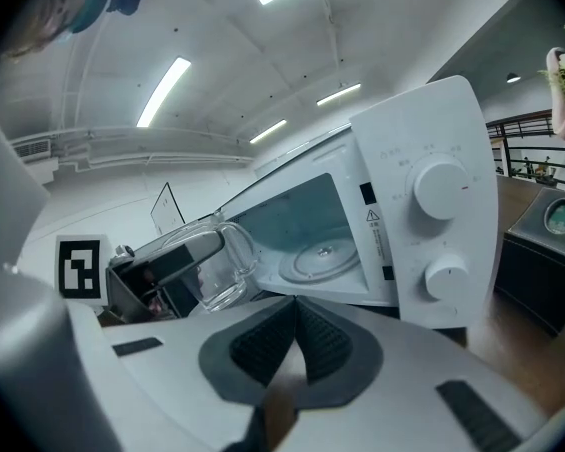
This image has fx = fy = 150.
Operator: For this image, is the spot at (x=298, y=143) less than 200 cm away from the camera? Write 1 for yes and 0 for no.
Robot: 0
